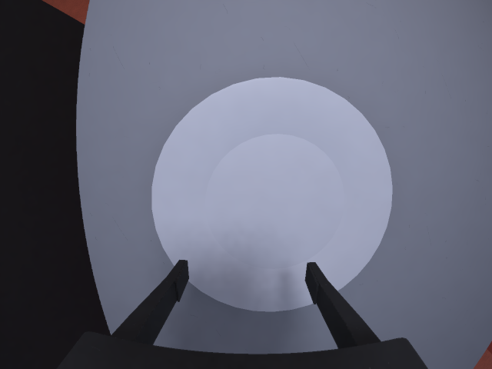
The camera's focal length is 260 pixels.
[request] How far must I translate sideways so my jaws align with the plate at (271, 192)? (in inches) Tell me briefly.
[reply] 0.9 inches right, more or less.
[request] How far must I translate sideways so my jaws align with the surface at (108, 183)? (in inches) Tell me briefly.
[reply] 6.1 inches left, more or less.
[request] How far must I translate sideways so my jaws align with the surface at (265, 182)? (in inches) Tell me briefly.
[reply] 0.7 inches right, more or less.
[request] How far must I translate sideways so my jaws align with the surface at (266, 105)? (in inches) Tell me briefly.
[reply] 0.7 inches right, more or less.
[request] distance from camera to the plate? (in inches) Tell me briefly.
[reply] 10.1 inches or so.
